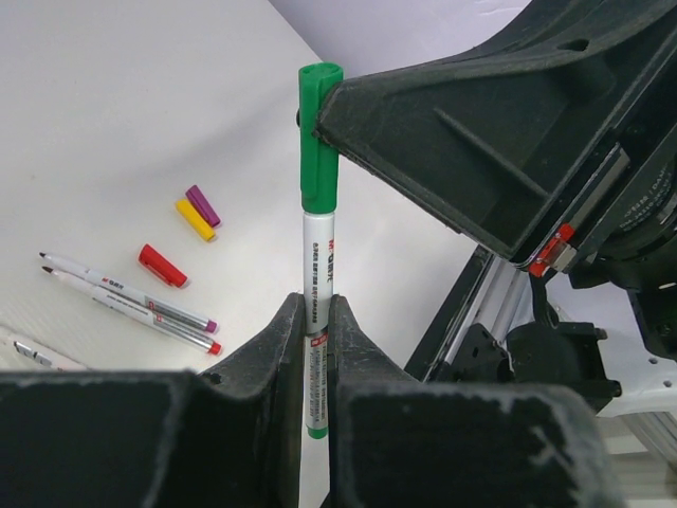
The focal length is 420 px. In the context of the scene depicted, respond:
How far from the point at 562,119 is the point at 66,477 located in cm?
15.4

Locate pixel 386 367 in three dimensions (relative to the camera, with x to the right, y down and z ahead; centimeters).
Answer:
(1.0, 2.3, 8.5)

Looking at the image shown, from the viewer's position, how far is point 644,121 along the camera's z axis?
0.447 feet

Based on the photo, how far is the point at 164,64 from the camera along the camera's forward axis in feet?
1.426

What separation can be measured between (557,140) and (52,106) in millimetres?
386

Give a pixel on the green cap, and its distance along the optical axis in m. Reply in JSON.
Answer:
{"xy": [316, 143], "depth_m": 0.118}

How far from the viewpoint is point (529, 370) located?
34.5 cm

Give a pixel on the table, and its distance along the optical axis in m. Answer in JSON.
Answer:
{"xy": [107, 106], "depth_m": 0.373}

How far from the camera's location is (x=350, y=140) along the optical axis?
0.115 m

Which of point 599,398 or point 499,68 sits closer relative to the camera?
point 499,68

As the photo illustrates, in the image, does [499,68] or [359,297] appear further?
[359,297]

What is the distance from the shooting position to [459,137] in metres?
0.126

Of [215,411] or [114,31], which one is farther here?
[114,31]

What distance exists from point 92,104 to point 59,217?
12.2 centimetres

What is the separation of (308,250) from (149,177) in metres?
0.286

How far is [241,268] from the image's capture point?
37.3cm

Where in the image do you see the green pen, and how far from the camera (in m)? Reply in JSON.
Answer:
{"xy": [318, 270], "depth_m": 0.136}

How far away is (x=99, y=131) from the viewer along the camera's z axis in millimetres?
357

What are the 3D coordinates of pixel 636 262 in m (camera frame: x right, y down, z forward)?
(0.139, 0.003, 0.191)

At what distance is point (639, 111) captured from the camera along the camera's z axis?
0.135m

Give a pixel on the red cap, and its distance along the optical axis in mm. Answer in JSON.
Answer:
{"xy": [162, 266], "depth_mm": 325}
